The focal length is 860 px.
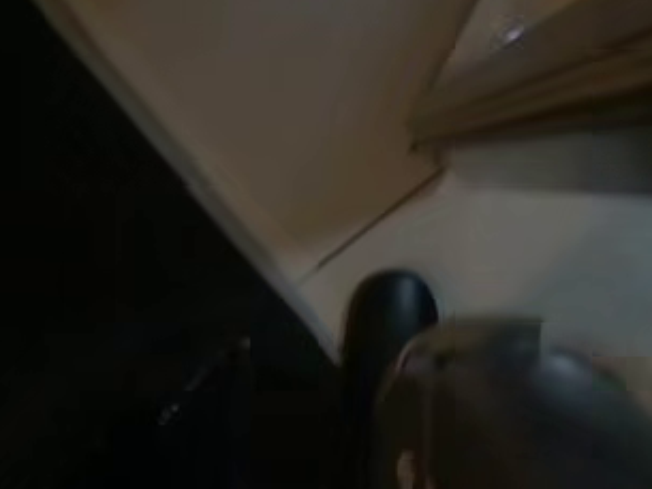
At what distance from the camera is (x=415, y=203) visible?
565 mm

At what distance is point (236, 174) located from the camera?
565 millimetres

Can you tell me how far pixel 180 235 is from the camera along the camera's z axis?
571 mm

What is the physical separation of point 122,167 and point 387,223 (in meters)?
0.172

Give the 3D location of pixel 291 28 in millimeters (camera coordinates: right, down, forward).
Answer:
(-20, -137, 559)

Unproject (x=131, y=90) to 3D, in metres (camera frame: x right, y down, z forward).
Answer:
(-0.119, -0.096, 0.563)

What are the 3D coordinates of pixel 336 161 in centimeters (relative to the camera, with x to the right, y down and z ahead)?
(0.8, -5.4, 56.4)

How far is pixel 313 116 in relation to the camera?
0.563 m

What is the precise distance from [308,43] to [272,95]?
40 millimetres

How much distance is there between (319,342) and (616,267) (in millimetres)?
208

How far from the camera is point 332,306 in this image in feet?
1.863

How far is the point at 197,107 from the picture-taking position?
0.563m

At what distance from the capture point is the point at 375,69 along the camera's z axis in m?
0.560

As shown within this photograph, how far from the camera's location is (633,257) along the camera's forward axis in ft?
1.854

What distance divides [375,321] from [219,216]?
12.1cm

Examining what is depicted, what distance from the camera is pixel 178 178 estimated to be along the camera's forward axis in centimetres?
56.8
